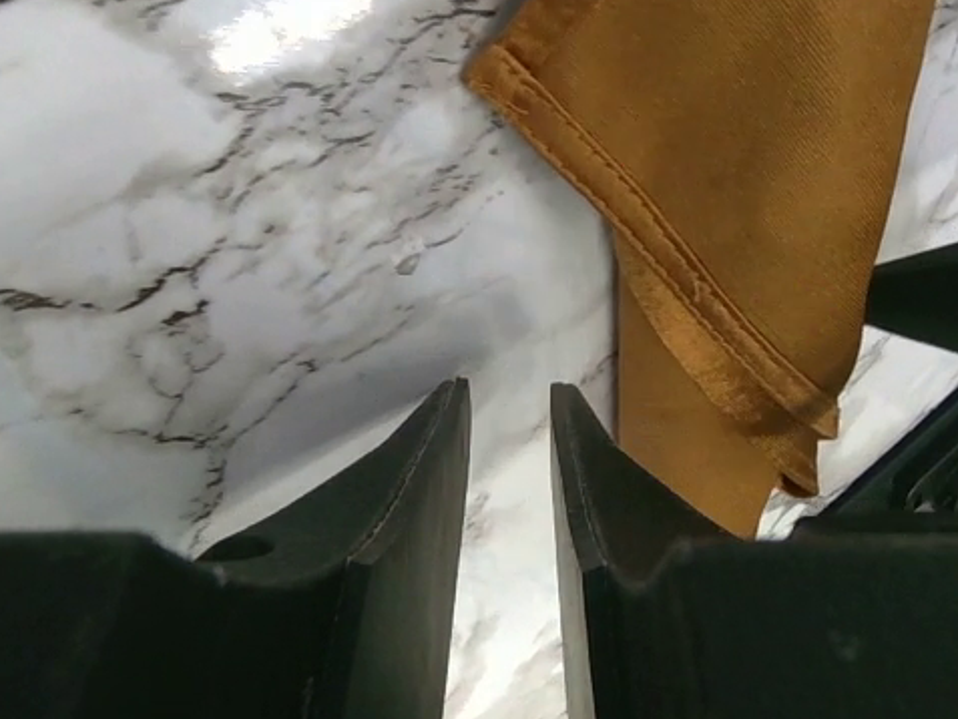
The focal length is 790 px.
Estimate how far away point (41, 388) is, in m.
0.110
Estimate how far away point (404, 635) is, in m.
0.082
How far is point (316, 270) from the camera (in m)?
0.128
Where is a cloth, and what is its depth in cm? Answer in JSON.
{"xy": [711, 65], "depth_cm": 12.5}
